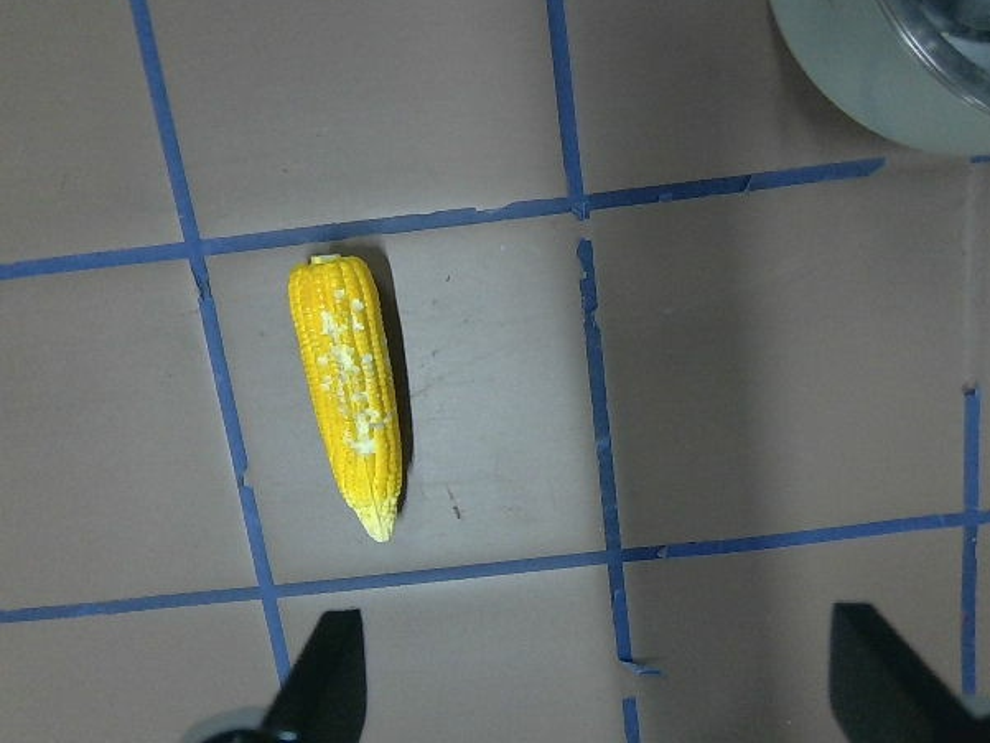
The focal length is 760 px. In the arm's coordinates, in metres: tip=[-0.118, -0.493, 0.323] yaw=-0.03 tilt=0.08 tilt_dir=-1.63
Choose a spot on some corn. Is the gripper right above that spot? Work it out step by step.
Corn: pixel (335, 307)
Spot straight below the gripper: (555, 342)
Offset right in the image ≈ -0.125 m
Offset up in the image ≈ 0.031 m
Image right, in the arm's axes = (cos(yaw), sin(yaw)) = (cos(-0.03), sin(-0.03)) = (1.000, -0.030)
Image up, in the arm's axes = (-sin(yaw), cos(yaw)) = (0.030, 1.000)
Move = offset right × image right + offset up × image up = -0.125 × (1.000, -0.030) + 0.031 × (0.030, 1.000) = (-0.124, 0.035) m
Target = tip + move = (-0.118, -0.493) + (-0.124, 0.035) = (-0.242, -0.458) m
Length of the move = √((-0.124)² + 0.035²) = 0.129 m
Lined up (within 0.02 m)? 0.129 ≥ 0.02, so no
